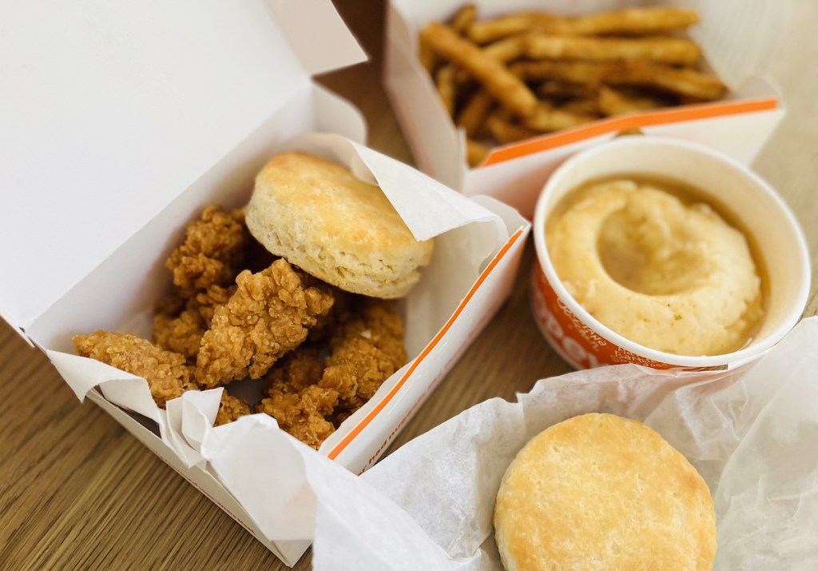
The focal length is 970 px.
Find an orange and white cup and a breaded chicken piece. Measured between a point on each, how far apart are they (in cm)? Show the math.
Orange and white cup: pixel (722, 190), depth ≈ 35.3 cm
Breaded chicken piece: pixel (259, 324), depth ≈ 29.6 cm
Gap across the image ≈ 16.6 cm
Depth gap = 35.3 − 29.6 = 5.7 cm
Straight-line distance = √(gap across the image² + depth gap²) = √(16.6² + 5.7²) = 17.6 cm
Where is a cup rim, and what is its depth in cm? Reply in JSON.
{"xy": [637, 346], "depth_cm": 30.5}
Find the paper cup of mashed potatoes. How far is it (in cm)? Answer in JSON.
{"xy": [665, 257], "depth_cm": 34.3}
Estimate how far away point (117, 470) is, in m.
0.314
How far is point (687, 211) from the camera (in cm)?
34.8
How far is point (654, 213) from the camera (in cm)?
34.5
